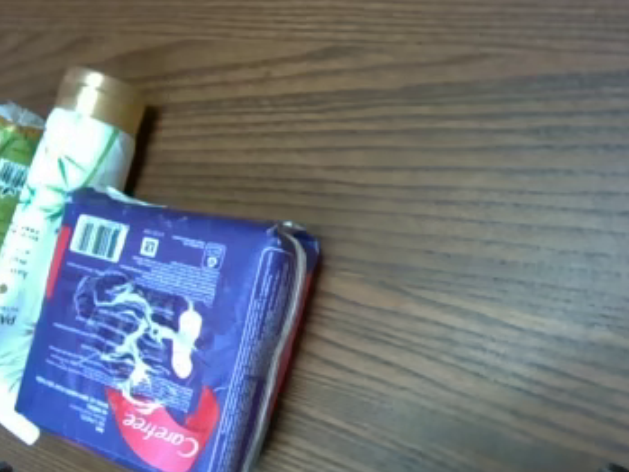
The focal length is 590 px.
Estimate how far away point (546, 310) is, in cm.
25.8
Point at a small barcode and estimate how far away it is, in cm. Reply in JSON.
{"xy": [100, 236], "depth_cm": 28.2}
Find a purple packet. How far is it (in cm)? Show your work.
Position in the image: (175, 285)
Edges: (130, 465), (196, 214)
Span in pixels = √((196 - 130)² + (465 - 214)²) = 260 px
Physical span ≈ 11.8 cm
Depth = focal length × physical span / span in pixels = 590 × 11.8 / 260 = 26.8 cm
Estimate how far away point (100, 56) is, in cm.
38.1
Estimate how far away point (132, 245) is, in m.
0.274
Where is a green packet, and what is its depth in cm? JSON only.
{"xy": [0, 130], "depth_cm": 33.4}
